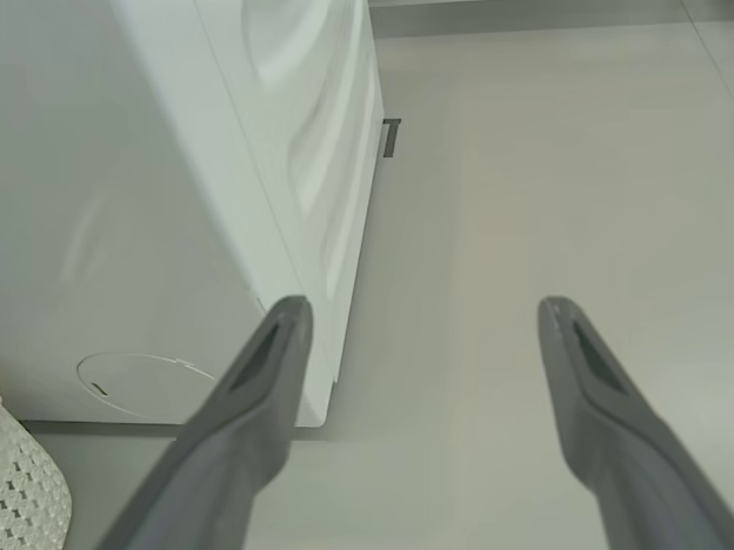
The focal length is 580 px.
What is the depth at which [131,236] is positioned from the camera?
29.8 cm

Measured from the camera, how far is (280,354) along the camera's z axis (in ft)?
0.307

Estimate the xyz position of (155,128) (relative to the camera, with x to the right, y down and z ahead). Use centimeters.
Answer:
(-8.9, -6.1, 24.8)

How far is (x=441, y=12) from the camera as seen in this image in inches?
41.18

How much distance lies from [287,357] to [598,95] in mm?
802

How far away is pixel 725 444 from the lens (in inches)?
16.47

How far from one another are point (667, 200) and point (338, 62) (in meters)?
0.380

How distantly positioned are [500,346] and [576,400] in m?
0.441

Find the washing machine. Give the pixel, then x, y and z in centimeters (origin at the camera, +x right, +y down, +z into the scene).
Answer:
[119,134], at (-10.6, -5.9, 25.2)

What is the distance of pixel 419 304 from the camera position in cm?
57.0

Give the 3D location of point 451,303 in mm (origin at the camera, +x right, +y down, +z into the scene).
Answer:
(79, 29, 564)

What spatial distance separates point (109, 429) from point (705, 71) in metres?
0.857

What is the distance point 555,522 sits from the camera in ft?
1.313

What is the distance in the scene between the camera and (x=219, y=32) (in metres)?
0.284

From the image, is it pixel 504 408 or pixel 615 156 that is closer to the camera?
pixel 504 408

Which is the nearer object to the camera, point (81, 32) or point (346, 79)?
point (81, 32)

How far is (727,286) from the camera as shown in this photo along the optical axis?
0.524 meters

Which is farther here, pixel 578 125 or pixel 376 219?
pixel 578 125
